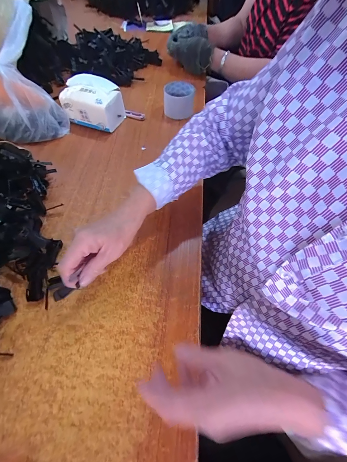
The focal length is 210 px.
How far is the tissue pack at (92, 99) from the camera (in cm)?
54.6
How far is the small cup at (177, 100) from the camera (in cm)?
59.1
